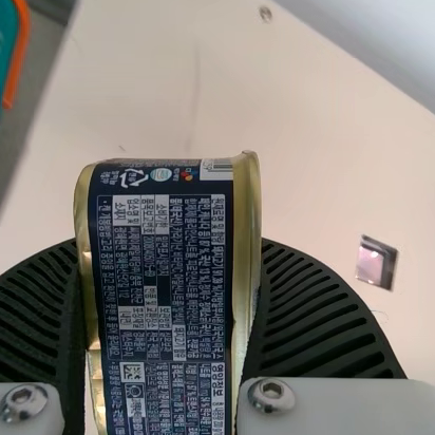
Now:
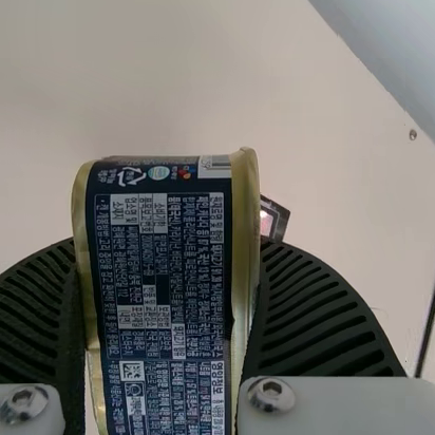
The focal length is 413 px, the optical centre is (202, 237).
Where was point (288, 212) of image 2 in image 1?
[396, 252]
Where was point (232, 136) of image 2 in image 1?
[346, 198]
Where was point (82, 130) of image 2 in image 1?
hidden
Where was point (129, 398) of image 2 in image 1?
moved
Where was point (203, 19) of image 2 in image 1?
[316, 118]
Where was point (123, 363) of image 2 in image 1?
moved
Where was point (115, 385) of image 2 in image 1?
moved
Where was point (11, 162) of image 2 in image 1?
hidden
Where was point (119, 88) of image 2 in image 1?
[267, 176]
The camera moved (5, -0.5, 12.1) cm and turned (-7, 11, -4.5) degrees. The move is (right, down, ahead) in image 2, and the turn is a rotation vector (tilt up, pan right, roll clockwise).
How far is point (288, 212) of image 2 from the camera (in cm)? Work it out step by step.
Same point in image 1: (396, 252)
Lens distortion: small
Without the rotation = (396, 252) rotated by (7, -11, 4.5) degrees = (307, 213)
Disparity in x = 307 - 288 = 19 px
Pixels from centre = 307 - 202 = 105 px
Depth = (focal length × move right - pixels from centre × move ahead) / disparity = (413 × 5 - 105 × 12.1) / 19 = (2065 - 1270.5) / 19 = 794.5 / 19 = 41.8 cm
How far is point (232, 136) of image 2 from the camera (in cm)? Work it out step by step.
Same point in image 1: (346, 198)
Lens distortion: small
Without the rotation = (346, 198) rotated by (7, -11, 4.5) degrees = (268, 157)
Disparity in x = 268 - 232 = 36 px
Pixels from centre = 268 - 202 = 66 px
Depth = (focal length × move right - pixels from centre × move ahead) / disparity = (413 × 5 - 66 × 12.1) / 36 = (2065 - 798.6) / 36 = 1266.4 / 36 = 35.2 cm
